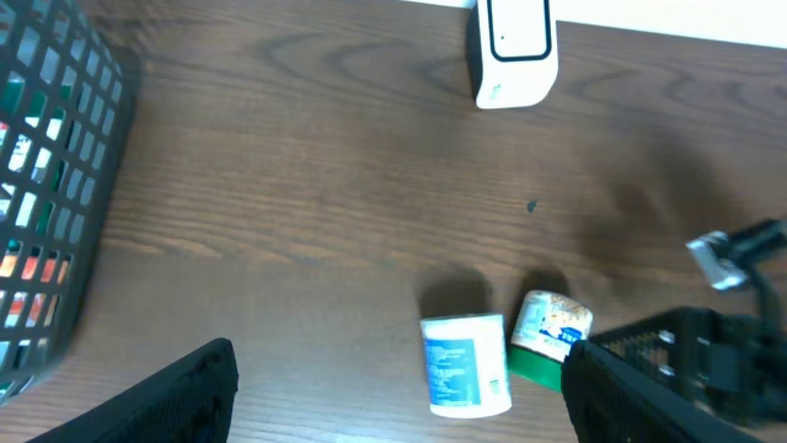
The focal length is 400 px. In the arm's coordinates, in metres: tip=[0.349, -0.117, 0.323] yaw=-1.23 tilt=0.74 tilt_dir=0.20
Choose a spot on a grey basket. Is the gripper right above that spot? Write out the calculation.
Grey basket: at (67, 105)
Going straight down, the gripper lands at: (354, 338)
Error right in the picture ≈ -0.253 m
Error up in the picture ≈ 0.192 m
Picture right, in the arm's axes = (cos(yaw), sin(yaw)) = (cos(-1.23), sin(-1.23)) = (0.334, -0.942)
Picture up, in the arm's axes = (-sin(yaw), cos(yaw)) = (0.942, 0.334)
Move = error right × picture right + error up × picture up = -0.253 × (0.334, -0.942) + 0.192 × (0.942, 0.334) = (0.096, 0.302) m
Goal = tip + move = (0.349, -0.117) + (0.096, 0.302) = (0.445, 0.185) m
Distance to move = √(0.096² + 0.302²) = 0.317 m
Lined up (within 0.02 m)? 0.317 ≥ 0.02, so no
